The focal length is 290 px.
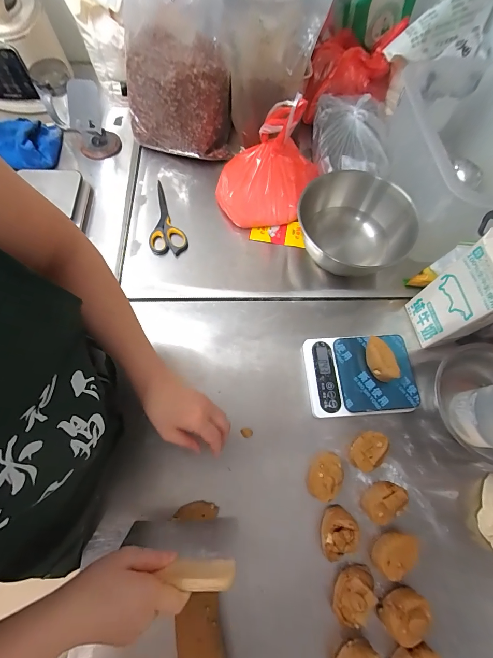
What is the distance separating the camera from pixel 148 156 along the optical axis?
728 mm

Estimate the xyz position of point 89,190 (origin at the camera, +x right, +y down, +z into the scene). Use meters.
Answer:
(-0.347, -0.306, 0.653)

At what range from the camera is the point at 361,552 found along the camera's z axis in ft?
1.416

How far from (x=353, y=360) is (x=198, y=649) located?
432 mm

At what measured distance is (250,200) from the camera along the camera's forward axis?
592 millimetres

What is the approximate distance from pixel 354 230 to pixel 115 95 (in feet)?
2.308

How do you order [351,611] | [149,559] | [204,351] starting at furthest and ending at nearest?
[204,351] > [351,611] > [149,559]

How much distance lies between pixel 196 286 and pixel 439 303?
428mm

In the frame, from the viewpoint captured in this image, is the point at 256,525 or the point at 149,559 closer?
the point at 149,559

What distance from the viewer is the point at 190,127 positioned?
2.046 feet

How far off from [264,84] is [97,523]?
85.5 centimetres

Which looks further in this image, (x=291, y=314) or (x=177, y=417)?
(x=291, y=314)

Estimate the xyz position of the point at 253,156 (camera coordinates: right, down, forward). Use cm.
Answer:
(1.3, -32.9, 56.0)

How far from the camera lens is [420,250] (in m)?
0.574

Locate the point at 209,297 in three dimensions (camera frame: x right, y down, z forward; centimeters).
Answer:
(-7.1, -6.1, 57.3)

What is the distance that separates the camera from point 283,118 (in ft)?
1.669

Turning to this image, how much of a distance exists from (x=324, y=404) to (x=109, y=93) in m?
0.912

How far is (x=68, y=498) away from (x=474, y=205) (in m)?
0.658

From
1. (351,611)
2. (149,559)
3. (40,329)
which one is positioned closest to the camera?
(40,329)

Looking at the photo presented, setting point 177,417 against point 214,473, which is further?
point 214,473

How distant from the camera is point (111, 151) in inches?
27.60

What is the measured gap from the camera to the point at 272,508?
44.4 cm

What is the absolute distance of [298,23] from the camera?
1.754 ft
